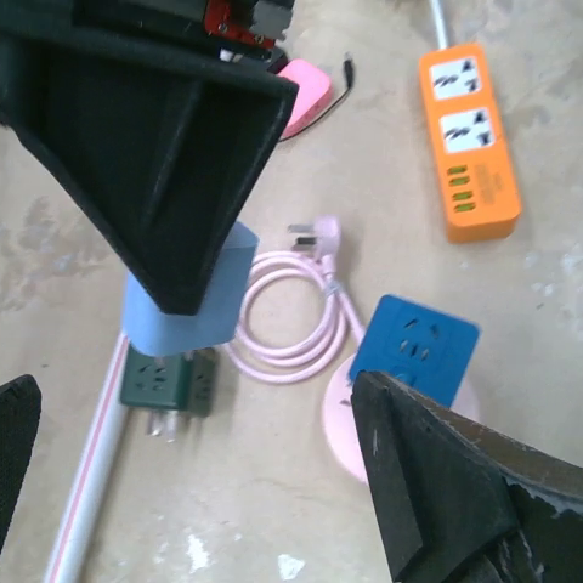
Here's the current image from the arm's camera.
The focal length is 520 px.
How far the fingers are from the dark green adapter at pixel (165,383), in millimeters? 235 mm in a straight line.
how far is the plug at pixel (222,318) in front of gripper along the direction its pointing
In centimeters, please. The plug at pixel (222,318) is 4 cm ahead.
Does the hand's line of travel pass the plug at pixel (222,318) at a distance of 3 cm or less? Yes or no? Yes
